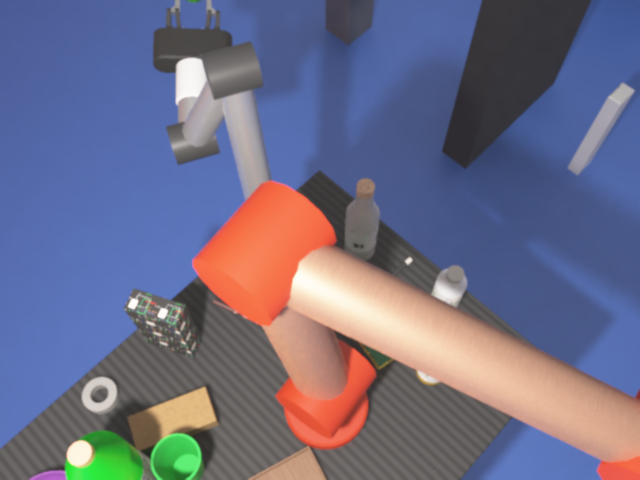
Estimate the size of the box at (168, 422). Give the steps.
Physical size ≈ 13.9 cm
Edges: (133, 436), (212, 405)
Apparent size = √((212 - 133)² + (436 - 405)²) = 85 px
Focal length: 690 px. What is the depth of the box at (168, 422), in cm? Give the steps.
Distance from the camera = focal length · physical size / apparent size = 690 · 13.9 / 85 = 112.8 cm
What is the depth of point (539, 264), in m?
2.302
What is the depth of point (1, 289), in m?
2.274
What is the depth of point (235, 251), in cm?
70.5
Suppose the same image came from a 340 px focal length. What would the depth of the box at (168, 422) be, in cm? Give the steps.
Distance from the camera = focal length · physical size / apparent size = 340 · 13.9 / 85 = 55.6 cm
